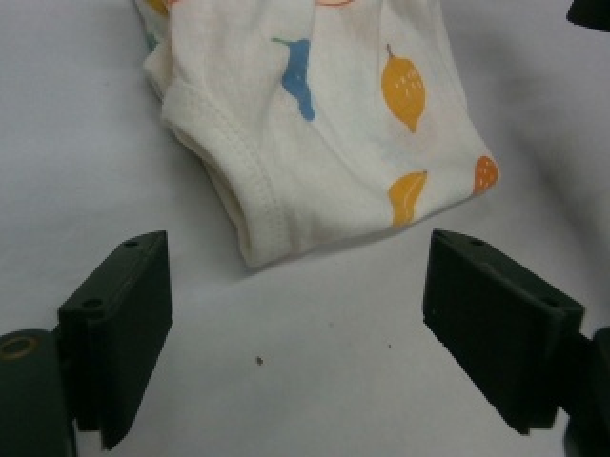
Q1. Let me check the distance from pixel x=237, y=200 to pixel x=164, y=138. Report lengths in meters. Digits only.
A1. 0.032

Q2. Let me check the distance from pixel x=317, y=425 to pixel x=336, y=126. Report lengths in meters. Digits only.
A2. 0.107

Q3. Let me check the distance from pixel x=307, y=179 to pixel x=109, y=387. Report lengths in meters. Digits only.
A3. 0.085

